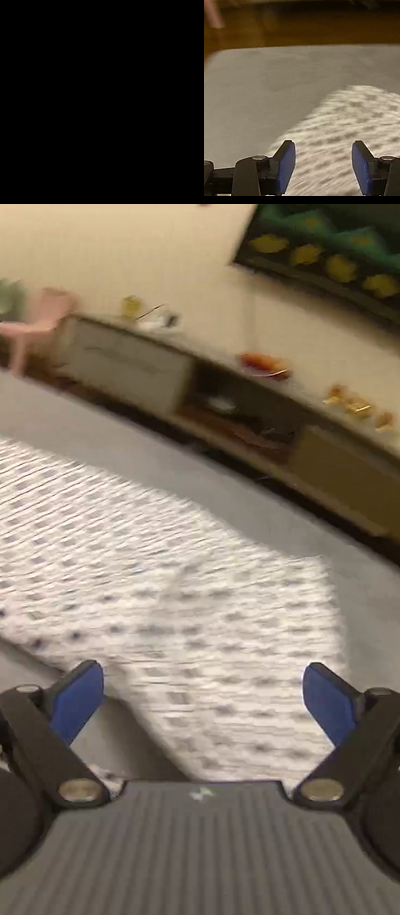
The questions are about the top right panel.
> Checking: how far is point [238, 116] from my camera right now? (Unit: feet)
1.2
> Checking: how far is point [254, 34] from my camera right now? (Unit: feet)
5.1
> Checking: how far is point [371, 29] from my camera right now? (Unit: feet)
4.5
> Checking: how far is point [361, 17] from my camera right now? (Unit: feet)
4.9
> Checking: how far is point [205, 144] from my camera right now? (Unit: feet)
1.1
> Checking: how far is point [273, 57] from my camera right now? (Unit: feet)
1.5
> Point [349, 13] is how far from the camera? (Unit: feet)
5.1
